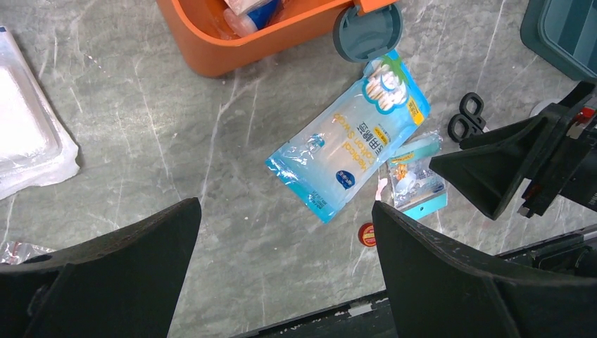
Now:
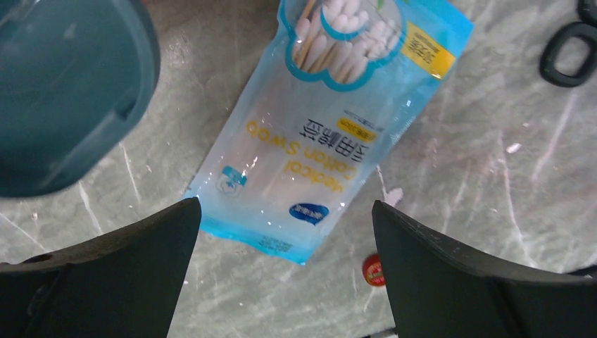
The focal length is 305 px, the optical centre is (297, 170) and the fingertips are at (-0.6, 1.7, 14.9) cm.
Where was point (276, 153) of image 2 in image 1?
[343, 134]
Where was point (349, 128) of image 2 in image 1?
[378, 133]
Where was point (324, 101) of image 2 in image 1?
[372, 115]
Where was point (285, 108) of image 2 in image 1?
[355, 112]
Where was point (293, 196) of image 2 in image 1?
[341, 165]
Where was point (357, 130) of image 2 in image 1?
[381, 136]
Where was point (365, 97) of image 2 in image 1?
[388, 120]
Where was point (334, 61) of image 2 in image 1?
[381, 98]
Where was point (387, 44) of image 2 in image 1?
[401, 100]
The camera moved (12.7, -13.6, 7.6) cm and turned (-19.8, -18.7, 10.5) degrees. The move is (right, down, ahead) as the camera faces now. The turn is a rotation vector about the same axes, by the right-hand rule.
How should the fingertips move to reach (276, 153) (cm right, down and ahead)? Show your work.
In image 1: (343, 134)
Lens distortion: small
Corrected for the turn = (343, 134) rotated by (19.8, 18.7, -10.5) degrees = (447, -15)
Parallax in x = 447 - 276 = 171 px
Pixels from centre = 447 - 297 = 150 px
Depth = (focal length × move right - pixels from centre × move ahead) / parallax = (305 × 12.7 - 150 × 7.6) / 171 = (3873.5 - 1140) / 171 = 2733.5 / 171 = 16.0 cm
Right of the camera = (x - centre x) × depth / focal length = (276 - 297) × 16.0 / 305 = -1.1 cm
Down from the camera = (y - centre y) × depth / focal length = (153 - 170) × 16.0 / 305 = -0.9 cm
From the fingertips = (right, down, depth) - fingertips = (-1.1, -0.9, 16.0) - (-0.6, 1.7, 14.9) = (-0.5, -2.6, 1.1) cm
Between the fingers? no
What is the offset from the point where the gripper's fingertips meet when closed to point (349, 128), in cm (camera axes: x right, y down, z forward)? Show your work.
In image 1: (378, 133)
Lens distortion: small
Corrected for the turn = (378, 133) rotated by (19.8, 18.7, -10.5) degrees = (498, -32)
Parallax in y = -32 - 128 = -160 px
Pixels from centre = -32 - 170 = -202 px
Depth = (focal length × move down - pixels from centre × move ahead) / parallax = (305 × (-13.6) - (-202) × 7.6) / (-160) = (-4148 - (-1535.2)) / (-160) = -2612.8 / (-160) = 16.3 cm
Right of the camera = (x - centre x) × depth / focal length = (349 - 297) × 16.3 / 305 = 2.8 cm
Down from the camera = (y - centre y) × depth / focal length = (128 - 170) × 16.3 / 305 = -2.2 cm
From the fingertips = (right, down, depth) - fingertips = (2.8, -2.2, 16.3) - (-0.6, 1.7, 14.9) = (3.4, -3.9, 1.4) cm
Between the fingers? no
